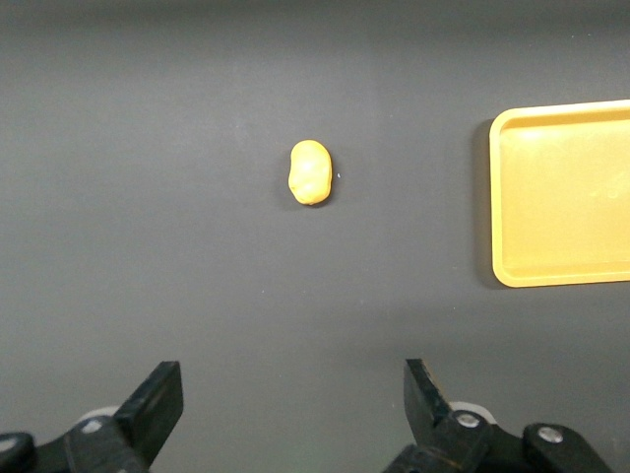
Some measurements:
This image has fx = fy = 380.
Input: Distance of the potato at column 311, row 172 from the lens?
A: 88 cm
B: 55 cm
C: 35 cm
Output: B
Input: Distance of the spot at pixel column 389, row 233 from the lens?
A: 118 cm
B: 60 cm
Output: B
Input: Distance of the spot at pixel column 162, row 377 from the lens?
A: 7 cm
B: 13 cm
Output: B
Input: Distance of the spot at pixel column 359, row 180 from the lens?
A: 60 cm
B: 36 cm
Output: A
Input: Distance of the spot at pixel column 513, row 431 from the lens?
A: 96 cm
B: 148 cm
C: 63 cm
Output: C
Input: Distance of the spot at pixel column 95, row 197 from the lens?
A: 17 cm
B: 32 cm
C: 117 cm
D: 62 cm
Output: D
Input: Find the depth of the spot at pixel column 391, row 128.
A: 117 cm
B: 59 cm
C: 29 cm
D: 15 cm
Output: B
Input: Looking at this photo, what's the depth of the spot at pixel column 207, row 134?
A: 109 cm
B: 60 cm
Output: B
